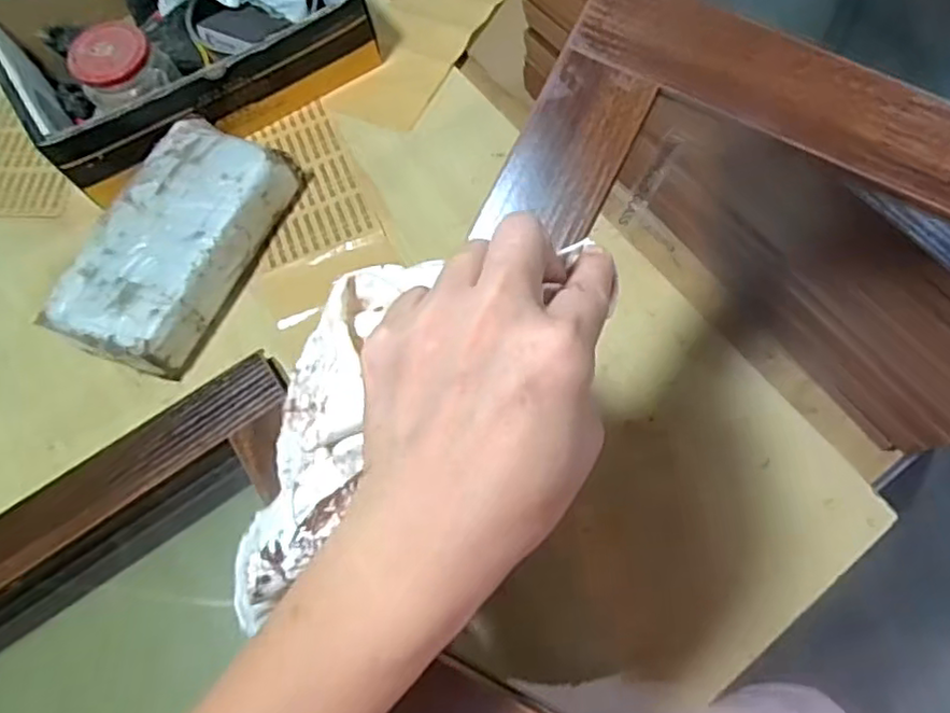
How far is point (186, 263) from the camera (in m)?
0.549
